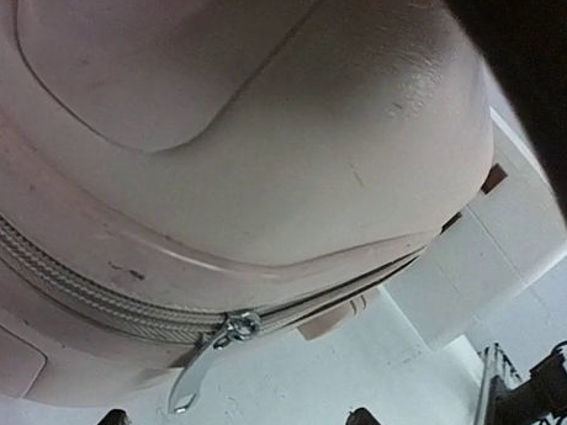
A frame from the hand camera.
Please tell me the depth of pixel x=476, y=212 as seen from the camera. Roughly 48.7cm
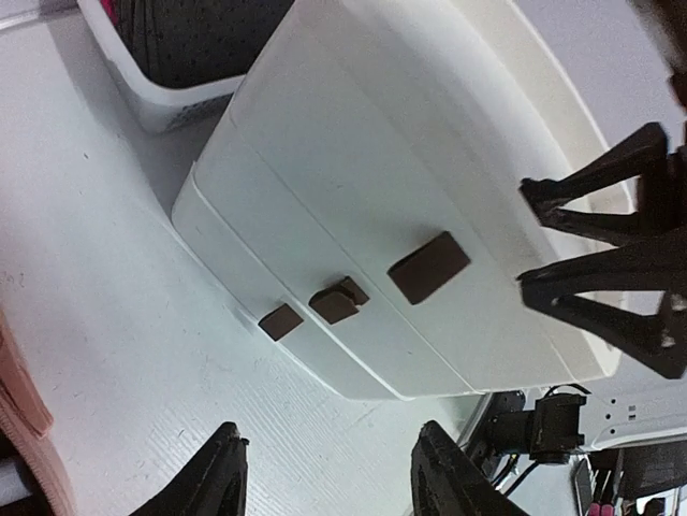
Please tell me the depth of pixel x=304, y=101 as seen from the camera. Roughly 15.8cm
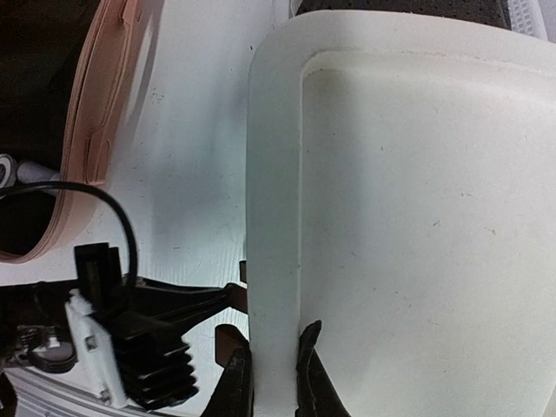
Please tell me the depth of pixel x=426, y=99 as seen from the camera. Roughly 10.0cm
